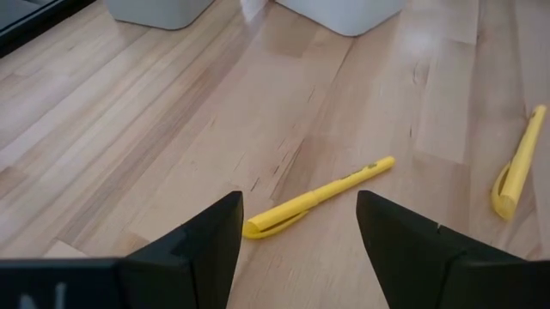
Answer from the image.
**The gripper must shift which way to line up with the yellow marker @ 318,199, left or right? Reply in plain English.**
It's right for the yellow marker @ 318,199.

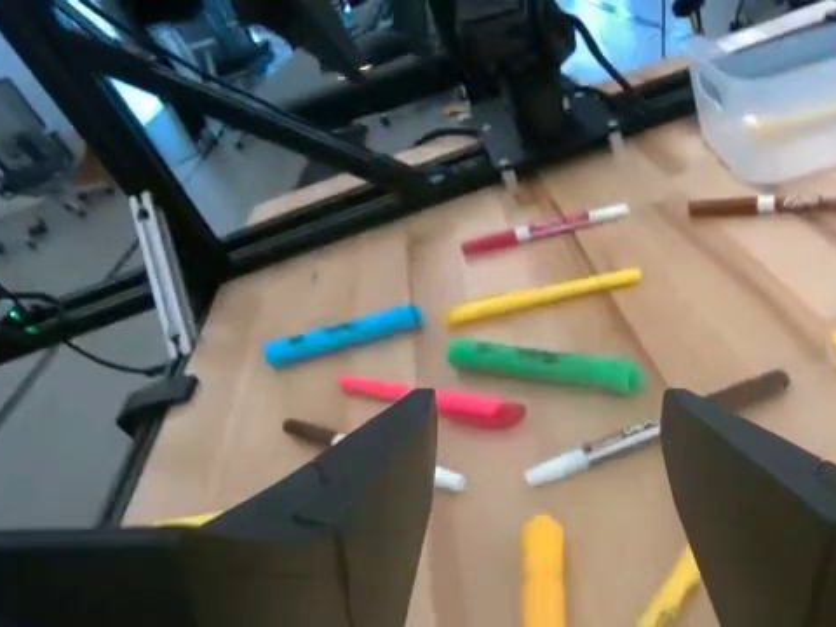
**The gripper must shift which way to line up with the pink marker @ 474,410, left or right? Reply in plain English.**
It's left for the pink marker @ 474,410.

